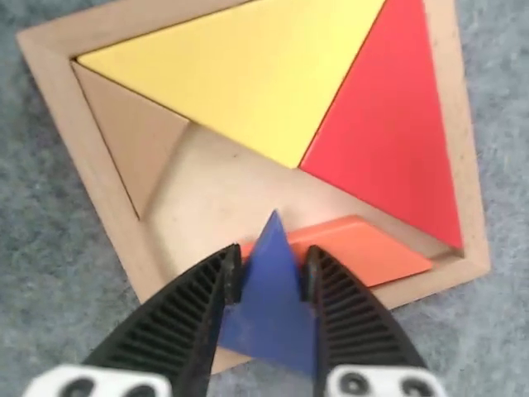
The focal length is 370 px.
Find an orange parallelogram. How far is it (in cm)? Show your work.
Pixel: (364, 248)
Edge pixels: (298, 229), (421, 271)
Size in pixels = √((421 − 298)² + (271 − 229)²) = 130 px
True size ≈ 4.7 cm
Distance from the camera = focal length × true size ÷ size in pixels = 370 × 4.7 ÷ 130 = 13.4 cm
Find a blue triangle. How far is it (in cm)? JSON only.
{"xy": [271, 310], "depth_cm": 12.0}
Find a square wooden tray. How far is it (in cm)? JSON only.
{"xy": [99, 165], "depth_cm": 10.9}
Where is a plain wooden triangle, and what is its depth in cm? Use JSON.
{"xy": [133, 145], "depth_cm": 10.9}
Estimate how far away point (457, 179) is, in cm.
12.7
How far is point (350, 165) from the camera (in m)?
0.119
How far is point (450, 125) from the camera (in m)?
0.121
